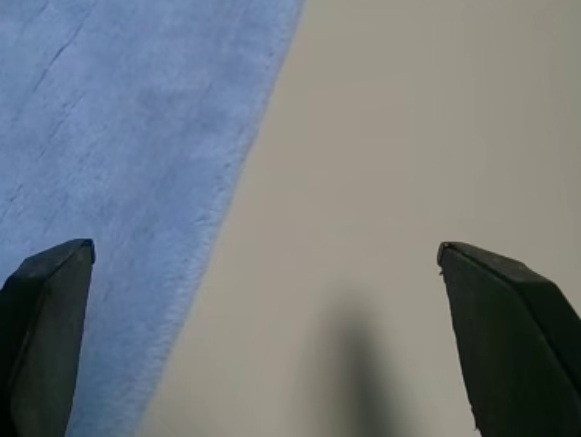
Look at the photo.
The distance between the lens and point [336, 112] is 20.8 centimeters.
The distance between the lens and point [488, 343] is 10.4 centimeters.
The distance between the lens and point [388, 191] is 19.3 centimeters.
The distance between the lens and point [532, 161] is 20.7 centimeters.
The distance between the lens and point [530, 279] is 9.9 centimeters.
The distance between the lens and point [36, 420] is 8.2 centimeters.
